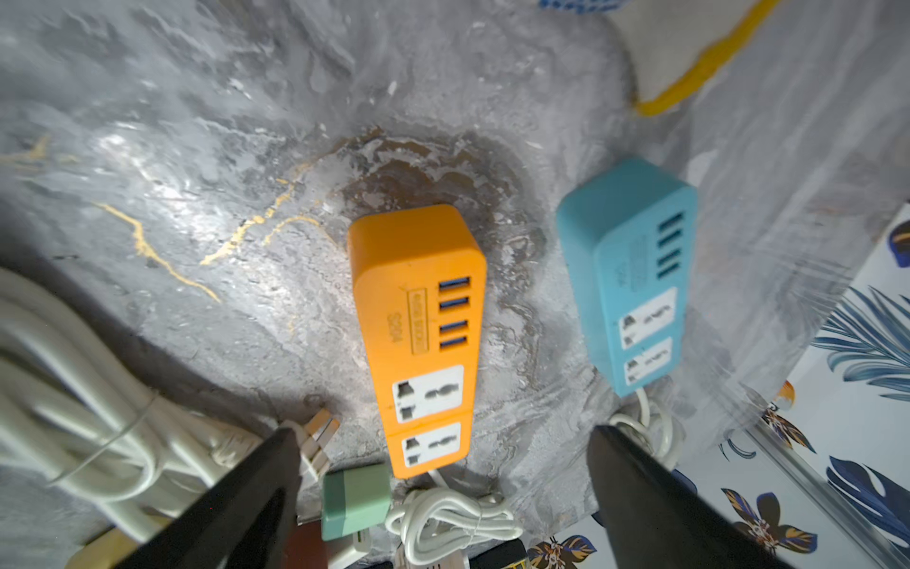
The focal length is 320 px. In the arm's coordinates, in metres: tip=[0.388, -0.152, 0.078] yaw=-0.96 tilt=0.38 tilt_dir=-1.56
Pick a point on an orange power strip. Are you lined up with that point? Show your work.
Orange power strip: at (418, 335)
Spot straight below the gripper: (415, 338)
Error right in the picture ≈ 0.001 m
Error up in the picture ≈ 0.002 m
Picture right, in the arm's axes = (cos(yaw), sin(yaw)) = (cos(-0.96), sin(-0.96)) = (0.574, -0.819)
Picture up, in the arm's axes = (-sin(yaw), cos(yaw)) = (0.819, 0.574)
Move = error right × picture right + error up × picture up = 0.001 × (0.574, -0.819) + 0.002 × (0.819, 0.574) = (0.002, 0.000) m
Target = tip + move = (0.388, -0.152) + (0.002, 0.000) = (0.390, -0.152) m
Distance to move = √(0.002² + 0.000²) = 0.002 m
Lined up (within 0.02 m)? 0.002 < 0.02, so yes
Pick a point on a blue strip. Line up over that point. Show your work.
Blue strip: at (635, 276)
Spot straight below the gripper: (415, 338)
Error right in the picture ≈ 0.106 m
Error up in the picture ≈ 0.003 m
Picture right, in the arm's axes = (cos(yaw), sin(yaw)) = (cos(-0.96), sin(-0.96)) = (0.574, -0.819)
Picture up, in the arm's axes = (-sin(yaw), cos(yaw)) = (0.819, 0.574)
Move = error right × picture right + error up × picture up = 0.106 × (0.574, -0.819) + 0.003 × (0.819, 0.574) = (0.063, -0.085) m
Target = tip + move = (0.388, -0.152) + (0.063, -0.085) = (0.451, -0.237) m
Distance to move = √(0.063² + (-0.085)²) = 0.106 m
Lined up before the move (within 0.02 m)? 0.106 ≥ 0.02, so no
